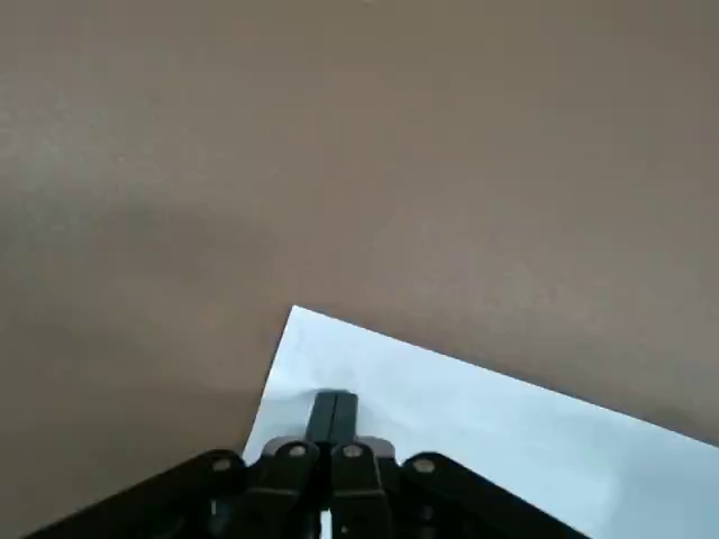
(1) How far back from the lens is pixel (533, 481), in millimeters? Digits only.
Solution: 165
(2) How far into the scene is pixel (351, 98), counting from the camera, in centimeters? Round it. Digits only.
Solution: 16
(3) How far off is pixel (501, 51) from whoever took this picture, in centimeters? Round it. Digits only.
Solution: 16
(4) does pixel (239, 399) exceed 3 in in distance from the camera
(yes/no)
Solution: yes
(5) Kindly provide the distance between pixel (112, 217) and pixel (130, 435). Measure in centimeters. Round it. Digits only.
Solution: 7
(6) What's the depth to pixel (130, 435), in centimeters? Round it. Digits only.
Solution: 15
